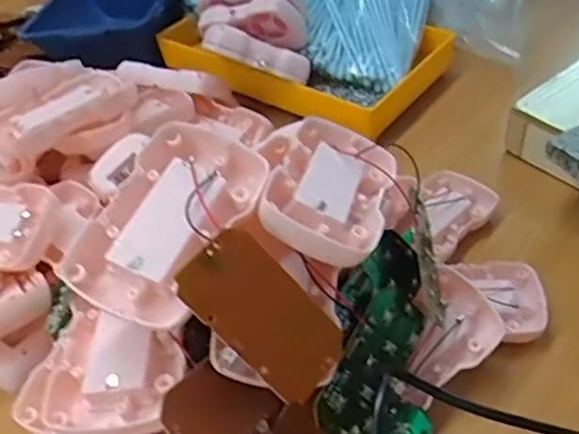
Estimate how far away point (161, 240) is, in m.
0.248
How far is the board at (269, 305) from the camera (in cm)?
24.7
